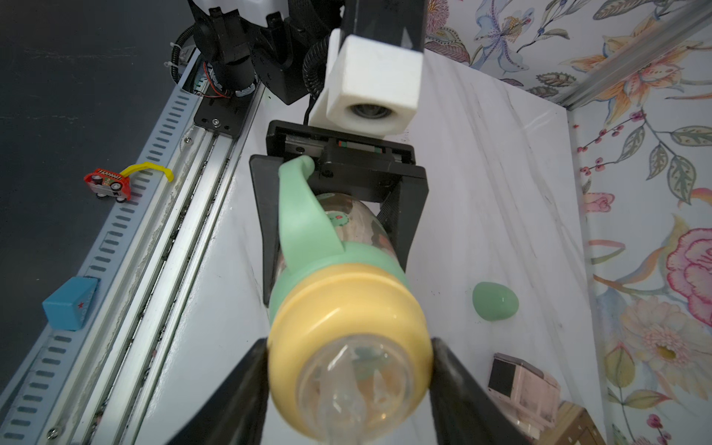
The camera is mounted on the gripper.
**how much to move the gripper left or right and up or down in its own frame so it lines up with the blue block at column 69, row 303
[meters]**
left 0.310 meters, then down 0.118 meters

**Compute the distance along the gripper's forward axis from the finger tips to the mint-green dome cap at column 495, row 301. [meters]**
0.237 meters

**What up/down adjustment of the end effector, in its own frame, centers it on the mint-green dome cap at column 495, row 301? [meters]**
down 0.207 meters

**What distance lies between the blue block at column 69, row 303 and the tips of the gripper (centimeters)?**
36.0 centimeters

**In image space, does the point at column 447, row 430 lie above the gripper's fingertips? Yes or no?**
no

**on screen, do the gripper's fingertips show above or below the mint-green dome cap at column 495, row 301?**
below

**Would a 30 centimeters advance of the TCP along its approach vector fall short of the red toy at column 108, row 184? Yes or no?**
no

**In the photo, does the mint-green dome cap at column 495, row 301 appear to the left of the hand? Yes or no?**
no

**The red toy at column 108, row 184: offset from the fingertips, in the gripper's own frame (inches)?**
left 12.1 inches, then down 0.9 inches, then forward 9.2 inches

